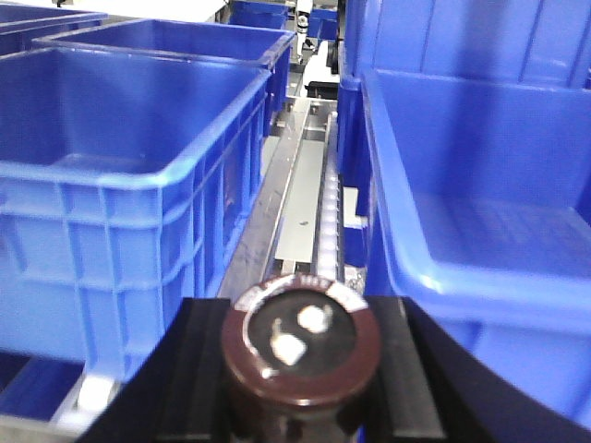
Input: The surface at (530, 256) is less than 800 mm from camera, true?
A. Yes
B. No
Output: A
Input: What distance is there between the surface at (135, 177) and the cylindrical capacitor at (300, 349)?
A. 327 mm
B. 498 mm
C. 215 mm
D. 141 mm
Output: C
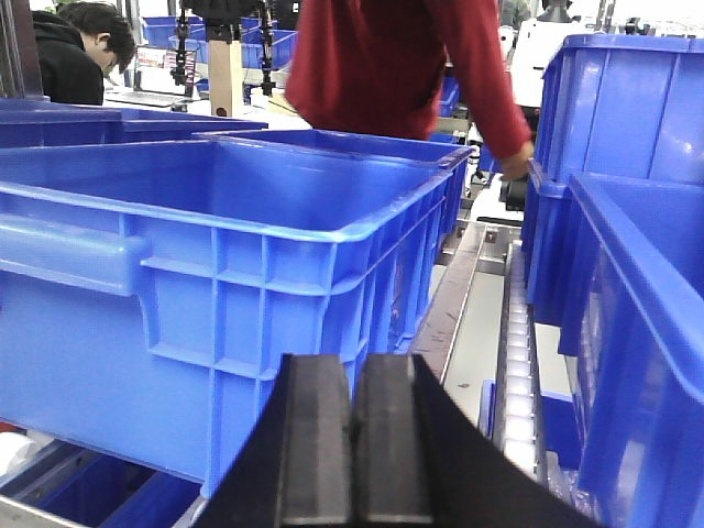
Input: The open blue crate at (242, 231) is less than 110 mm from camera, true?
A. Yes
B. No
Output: B
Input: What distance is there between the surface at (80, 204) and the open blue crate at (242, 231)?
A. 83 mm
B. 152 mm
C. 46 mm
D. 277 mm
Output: A
